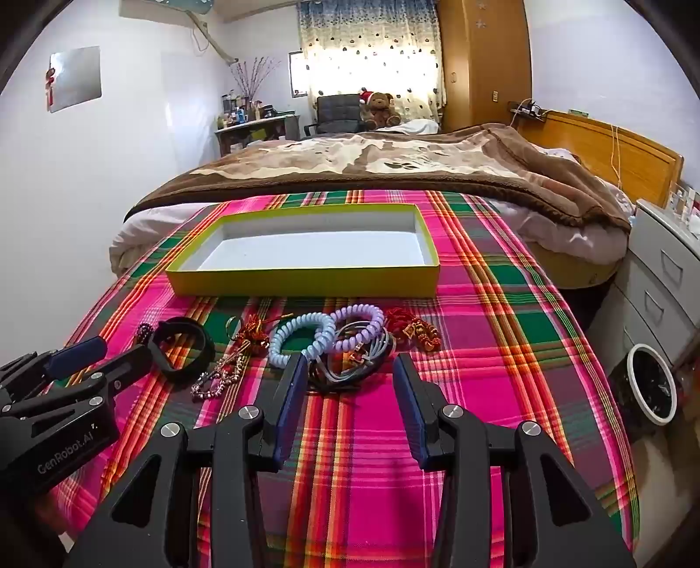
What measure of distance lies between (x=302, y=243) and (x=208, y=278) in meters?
0.127

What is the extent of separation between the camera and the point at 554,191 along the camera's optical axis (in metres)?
0.605

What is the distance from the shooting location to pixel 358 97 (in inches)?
79.92

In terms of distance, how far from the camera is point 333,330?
18.2 cm

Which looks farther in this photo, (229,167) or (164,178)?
(164,178)

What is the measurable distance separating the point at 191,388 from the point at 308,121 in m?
2.807

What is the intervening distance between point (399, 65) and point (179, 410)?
2.903m

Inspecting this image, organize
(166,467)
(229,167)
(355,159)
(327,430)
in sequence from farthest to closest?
(355,159) → (229,167) → (327,430) → (166,467)

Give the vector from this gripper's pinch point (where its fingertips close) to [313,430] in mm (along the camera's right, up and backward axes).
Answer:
(-22, -46, -17)

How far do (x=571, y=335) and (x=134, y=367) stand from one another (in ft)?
1.076

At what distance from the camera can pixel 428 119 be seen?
2051 mm

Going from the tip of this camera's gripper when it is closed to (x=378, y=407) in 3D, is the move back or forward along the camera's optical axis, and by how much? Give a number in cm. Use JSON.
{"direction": "forward", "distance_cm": 2.6}

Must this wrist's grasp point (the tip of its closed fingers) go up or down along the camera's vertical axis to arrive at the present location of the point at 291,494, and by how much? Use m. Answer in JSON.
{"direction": "down", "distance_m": 0.071}

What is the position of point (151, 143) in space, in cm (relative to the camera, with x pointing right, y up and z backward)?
(-132.3, 100.8, -123.8)

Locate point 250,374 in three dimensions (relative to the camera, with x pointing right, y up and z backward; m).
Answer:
(-0.071, -0.059, -0.180)

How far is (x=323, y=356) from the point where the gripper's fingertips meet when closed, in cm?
5.8

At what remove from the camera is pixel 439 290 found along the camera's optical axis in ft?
0.786

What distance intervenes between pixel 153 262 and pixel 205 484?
1.130 feet

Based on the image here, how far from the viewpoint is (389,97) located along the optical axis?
2044 mm

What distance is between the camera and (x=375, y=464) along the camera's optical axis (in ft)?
0.413

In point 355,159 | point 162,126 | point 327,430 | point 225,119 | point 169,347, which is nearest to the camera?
point 327,430

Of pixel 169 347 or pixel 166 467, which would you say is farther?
pixel 169 347

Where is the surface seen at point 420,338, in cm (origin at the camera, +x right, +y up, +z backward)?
(5.3, -3.3, -19.1)

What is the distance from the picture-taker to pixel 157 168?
1.362 meters

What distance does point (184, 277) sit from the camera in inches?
9.43

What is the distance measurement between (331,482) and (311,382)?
0.229 ft
